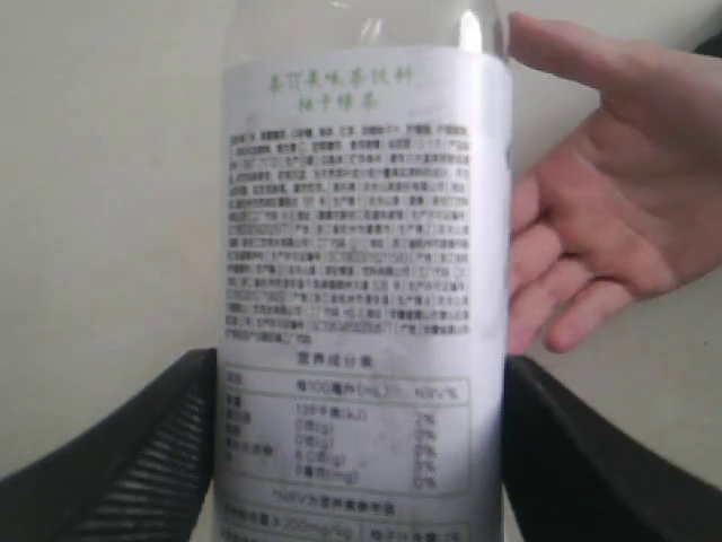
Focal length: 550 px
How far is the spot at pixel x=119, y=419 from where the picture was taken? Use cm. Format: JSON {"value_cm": 8.3}
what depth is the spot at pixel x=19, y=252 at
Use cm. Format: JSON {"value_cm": 32.1}
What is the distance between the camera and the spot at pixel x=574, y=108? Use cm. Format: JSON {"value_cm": 34.3}
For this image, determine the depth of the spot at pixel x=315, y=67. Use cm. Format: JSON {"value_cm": 9.3}
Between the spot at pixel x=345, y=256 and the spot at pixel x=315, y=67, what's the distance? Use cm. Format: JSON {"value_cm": 3.2}
